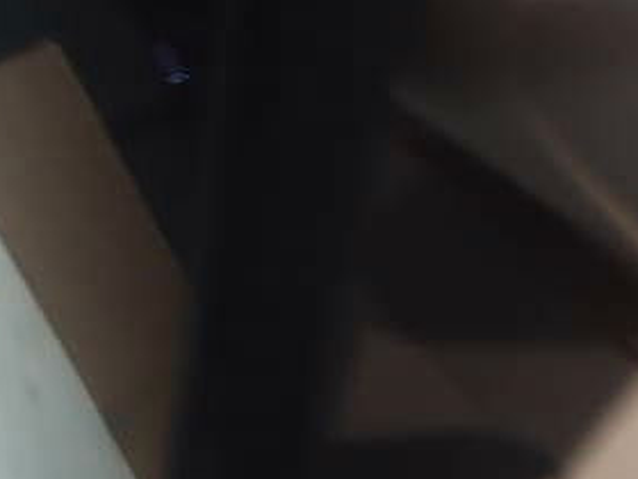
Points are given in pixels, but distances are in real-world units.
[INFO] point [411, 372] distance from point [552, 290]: 2 centimeters.
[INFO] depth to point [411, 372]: 12 centimeters.
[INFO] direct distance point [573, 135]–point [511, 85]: 1 centimeter.
